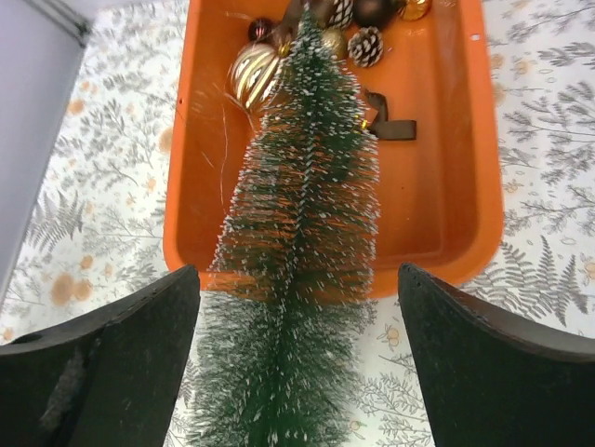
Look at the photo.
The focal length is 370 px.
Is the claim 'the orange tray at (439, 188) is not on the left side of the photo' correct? yes
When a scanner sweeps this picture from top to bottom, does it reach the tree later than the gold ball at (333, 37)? yes
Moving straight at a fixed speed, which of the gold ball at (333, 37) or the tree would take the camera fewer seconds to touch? the tree
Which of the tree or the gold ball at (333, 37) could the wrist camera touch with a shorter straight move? the tree
